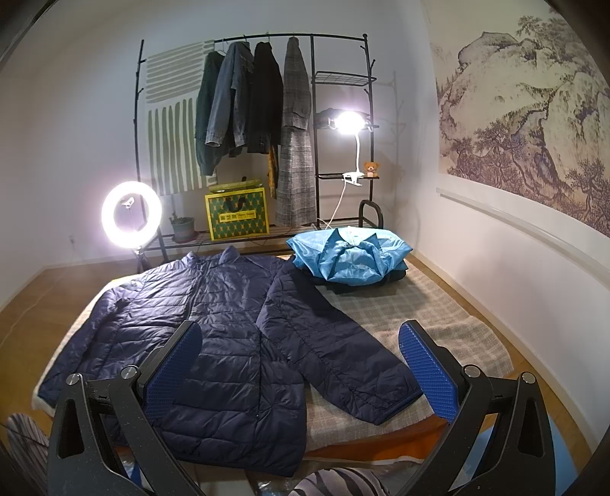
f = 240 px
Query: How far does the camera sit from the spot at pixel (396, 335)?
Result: 45.4 centimetres
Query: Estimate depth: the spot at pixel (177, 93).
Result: 95.2 centimetres
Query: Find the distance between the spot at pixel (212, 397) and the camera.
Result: 30.8 centimetres
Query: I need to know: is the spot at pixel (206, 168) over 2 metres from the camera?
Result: no
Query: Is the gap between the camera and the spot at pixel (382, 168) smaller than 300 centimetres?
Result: yes
